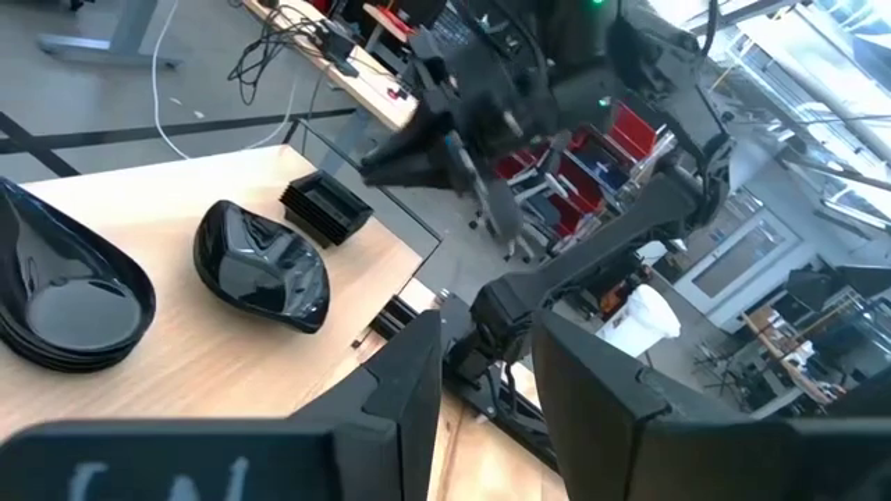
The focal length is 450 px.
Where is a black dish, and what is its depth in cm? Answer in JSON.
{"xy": [258, 262], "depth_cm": 27.5}
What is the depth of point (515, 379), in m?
0.723
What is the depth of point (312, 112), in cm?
324.4
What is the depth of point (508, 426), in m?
0.609
